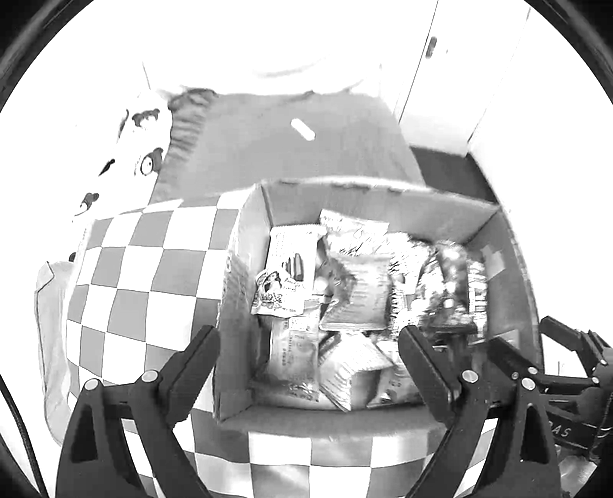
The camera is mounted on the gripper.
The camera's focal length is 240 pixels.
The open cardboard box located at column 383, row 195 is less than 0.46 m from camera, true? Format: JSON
{"answer": true}
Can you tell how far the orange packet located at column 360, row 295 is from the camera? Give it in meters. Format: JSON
{"answer_m": 0.228}
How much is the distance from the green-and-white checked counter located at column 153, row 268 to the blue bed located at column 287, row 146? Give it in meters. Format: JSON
{"answer_m": 0.810}
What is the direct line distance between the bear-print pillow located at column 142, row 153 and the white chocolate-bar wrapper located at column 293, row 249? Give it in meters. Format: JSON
{"answer_m": 1.003}
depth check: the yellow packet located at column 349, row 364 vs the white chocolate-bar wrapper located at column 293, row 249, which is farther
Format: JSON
{"answer": "white chocolate-bar wrapper"}
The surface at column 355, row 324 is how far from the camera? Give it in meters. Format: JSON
{"answer_m": 0.243}
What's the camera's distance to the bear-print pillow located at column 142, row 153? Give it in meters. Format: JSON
{"answer_m": 0.790}
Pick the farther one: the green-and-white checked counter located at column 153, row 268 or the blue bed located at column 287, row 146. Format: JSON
{"answer": "blue bed"}
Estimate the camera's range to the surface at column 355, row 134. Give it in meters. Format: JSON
{"answer_m": 0.967}
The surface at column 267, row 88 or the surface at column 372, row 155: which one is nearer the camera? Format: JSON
{"answer": "surface at column 372, row 155"}
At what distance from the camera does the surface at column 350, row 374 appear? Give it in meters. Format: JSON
{"answer_m": 0.207}
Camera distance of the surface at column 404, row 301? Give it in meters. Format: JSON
{"answer_m": 0.254}
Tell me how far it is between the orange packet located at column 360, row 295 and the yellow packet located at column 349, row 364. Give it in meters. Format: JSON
{"answer_m": 0.070}
